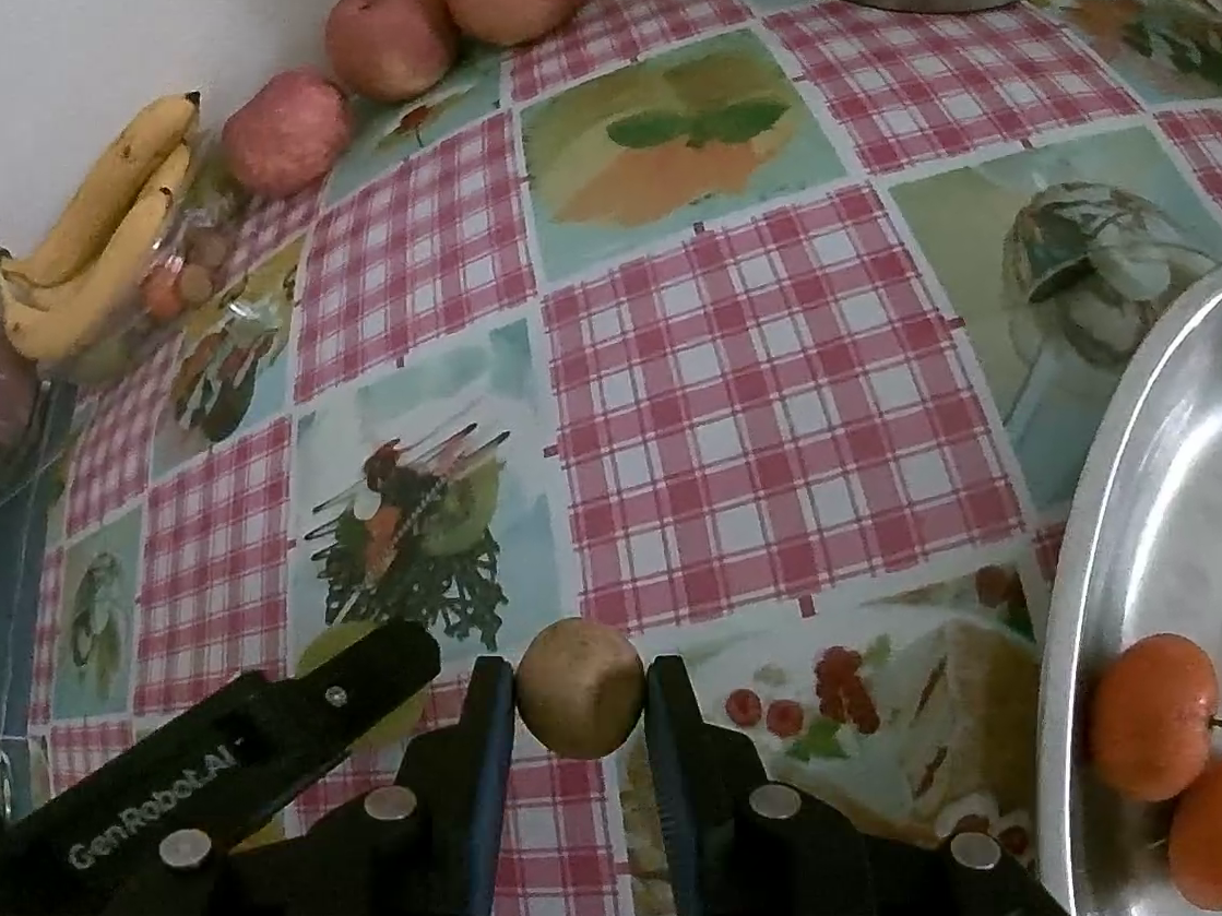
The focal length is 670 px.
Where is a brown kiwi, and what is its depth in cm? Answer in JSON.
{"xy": [580, 699], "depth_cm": 10.8}
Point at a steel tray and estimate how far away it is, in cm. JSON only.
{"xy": [1120, 519], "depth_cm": 11.2}
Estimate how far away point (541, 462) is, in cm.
20.6
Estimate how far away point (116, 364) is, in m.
0.378
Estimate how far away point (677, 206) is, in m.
0.214
